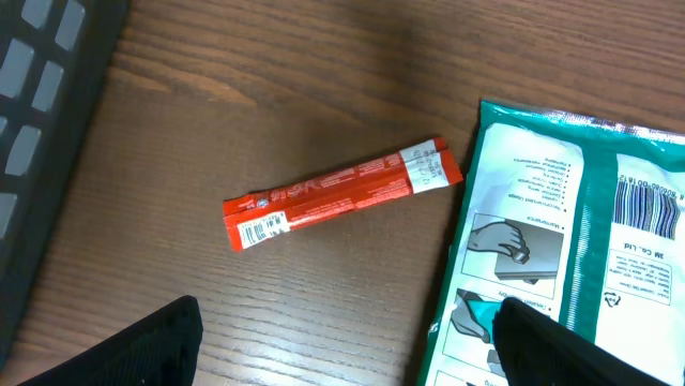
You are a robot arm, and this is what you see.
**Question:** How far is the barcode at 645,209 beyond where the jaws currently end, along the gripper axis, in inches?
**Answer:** 4.2 in

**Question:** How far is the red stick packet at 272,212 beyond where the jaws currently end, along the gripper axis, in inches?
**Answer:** 4.9 in

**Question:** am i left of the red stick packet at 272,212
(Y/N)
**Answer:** N

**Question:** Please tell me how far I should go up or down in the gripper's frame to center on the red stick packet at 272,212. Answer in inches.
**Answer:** 1.5 in down

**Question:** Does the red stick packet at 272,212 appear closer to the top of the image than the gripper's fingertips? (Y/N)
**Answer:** Y

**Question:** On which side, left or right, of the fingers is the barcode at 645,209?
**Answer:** Right

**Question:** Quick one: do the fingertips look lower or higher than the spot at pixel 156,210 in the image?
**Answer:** Lower

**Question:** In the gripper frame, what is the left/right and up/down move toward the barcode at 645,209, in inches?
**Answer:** 7.0 in right, then 1.0 in down

